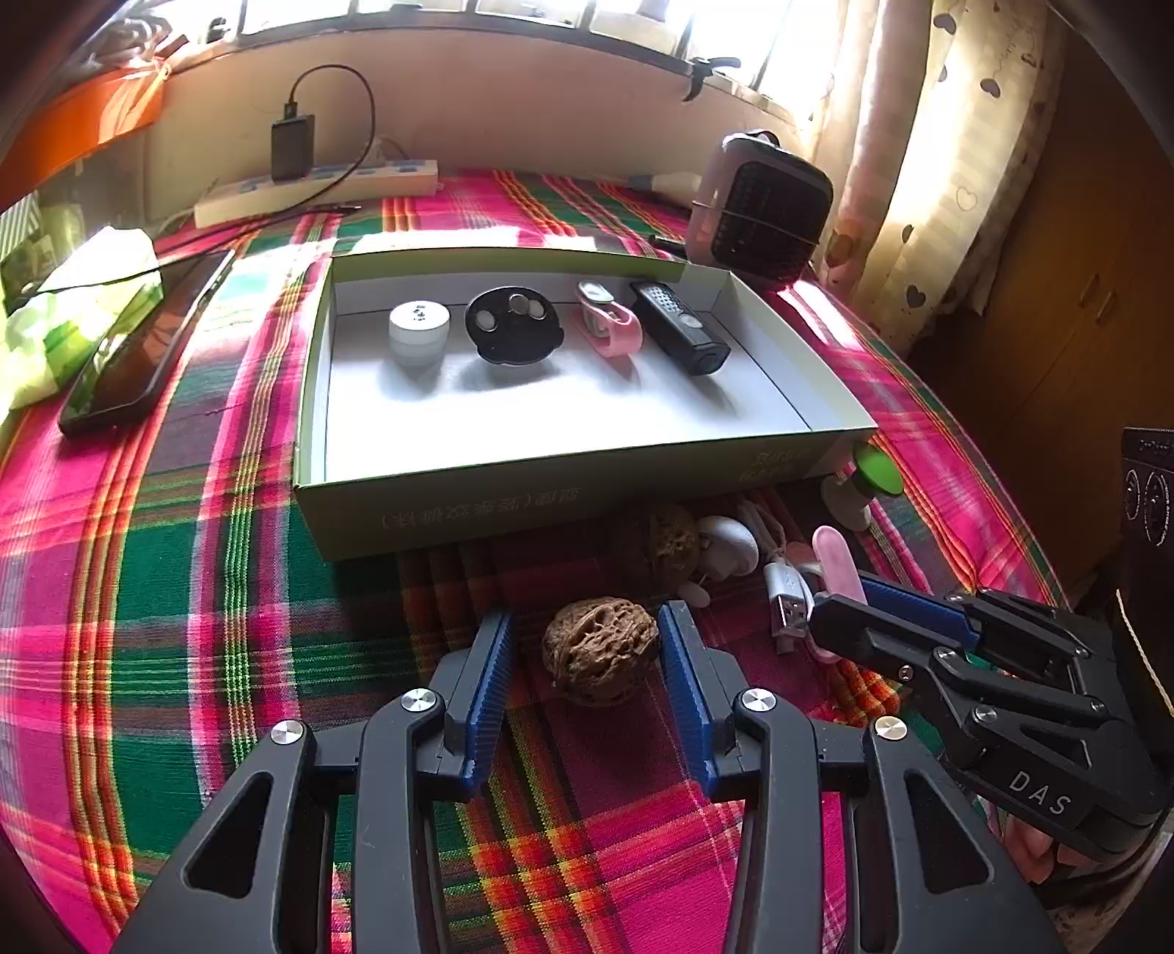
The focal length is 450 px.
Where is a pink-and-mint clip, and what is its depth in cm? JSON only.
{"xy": [613, 326], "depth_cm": 20.5}
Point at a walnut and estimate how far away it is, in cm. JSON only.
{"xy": [596, 643], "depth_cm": 10.9}
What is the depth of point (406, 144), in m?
0.378
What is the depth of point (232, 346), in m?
0.169
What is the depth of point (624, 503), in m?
0.154
